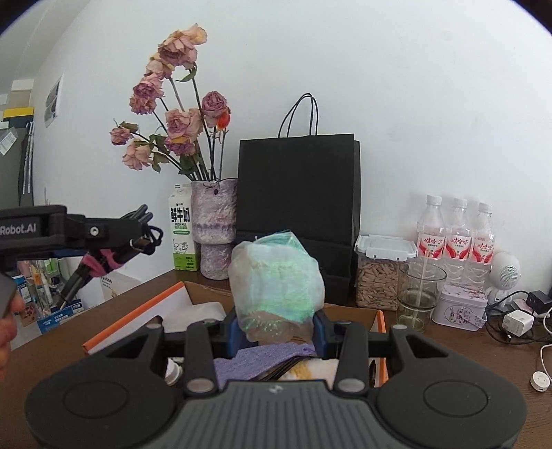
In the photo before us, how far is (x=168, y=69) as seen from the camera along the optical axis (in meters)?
0.432

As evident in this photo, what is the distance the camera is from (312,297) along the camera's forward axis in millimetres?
119

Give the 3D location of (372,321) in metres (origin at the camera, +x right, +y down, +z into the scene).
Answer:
(0.137, 0.103, 0.341)

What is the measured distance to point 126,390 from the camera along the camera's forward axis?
0.048 metres

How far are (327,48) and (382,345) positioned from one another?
0.646 meters

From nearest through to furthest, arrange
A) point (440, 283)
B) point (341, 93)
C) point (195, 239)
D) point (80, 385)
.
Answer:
point (80, 385) < point (440, 283) < point (341, 93) < point (195, 239)

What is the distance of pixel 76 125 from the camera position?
98.0cm

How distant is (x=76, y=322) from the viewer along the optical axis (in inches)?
15.22

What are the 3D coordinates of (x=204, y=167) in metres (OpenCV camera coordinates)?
(-0.170, -0.192, 0.566)

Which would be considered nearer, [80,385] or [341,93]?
[80,385]

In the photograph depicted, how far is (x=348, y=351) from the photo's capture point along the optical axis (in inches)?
2.89

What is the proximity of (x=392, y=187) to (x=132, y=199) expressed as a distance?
0.884 meters

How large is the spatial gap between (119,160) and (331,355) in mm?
1085

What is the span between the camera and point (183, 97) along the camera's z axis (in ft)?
2.157

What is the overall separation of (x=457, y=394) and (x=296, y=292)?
0.084m

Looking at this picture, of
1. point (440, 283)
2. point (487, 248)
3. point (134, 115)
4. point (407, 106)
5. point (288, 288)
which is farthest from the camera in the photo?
point (134, 115)

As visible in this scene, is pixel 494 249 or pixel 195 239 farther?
pixel 195 239

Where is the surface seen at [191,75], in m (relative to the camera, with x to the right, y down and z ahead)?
(-0.152, -0.309, 0.360)

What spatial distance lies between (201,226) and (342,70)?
49.9 centimetres

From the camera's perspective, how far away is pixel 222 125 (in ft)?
1.303

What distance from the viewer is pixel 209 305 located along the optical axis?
1.220ft

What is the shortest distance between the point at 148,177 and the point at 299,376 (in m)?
0.831
